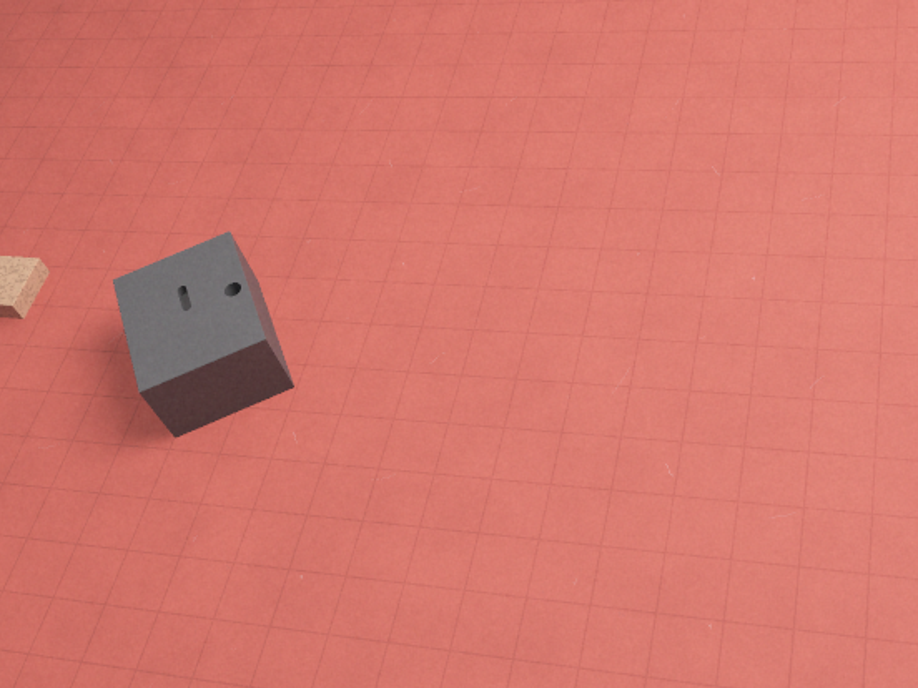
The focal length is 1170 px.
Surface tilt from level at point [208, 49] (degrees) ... 0
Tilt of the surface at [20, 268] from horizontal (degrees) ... 1
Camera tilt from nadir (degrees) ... 39
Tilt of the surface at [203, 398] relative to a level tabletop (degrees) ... 90
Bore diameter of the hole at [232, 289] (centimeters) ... 1.6
